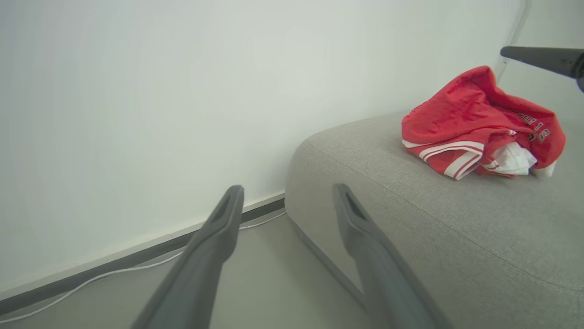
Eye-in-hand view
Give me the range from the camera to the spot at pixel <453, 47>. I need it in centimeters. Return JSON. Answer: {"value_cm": 95.6}
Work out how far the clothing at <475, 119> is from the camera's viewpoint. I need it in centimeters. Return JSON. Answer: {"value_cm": 34.3}
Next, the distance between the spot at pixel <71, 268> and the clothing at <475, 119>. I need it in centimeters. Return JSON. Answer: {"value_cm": 90.7}
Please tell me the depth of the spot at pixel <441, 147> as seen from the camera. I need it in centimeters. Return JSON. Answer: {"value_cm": 36.7}
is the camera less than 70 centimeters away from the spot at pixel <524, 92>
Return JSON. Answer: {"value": false}
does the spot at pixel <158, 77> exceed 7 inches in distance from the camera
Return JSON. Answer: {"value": true}
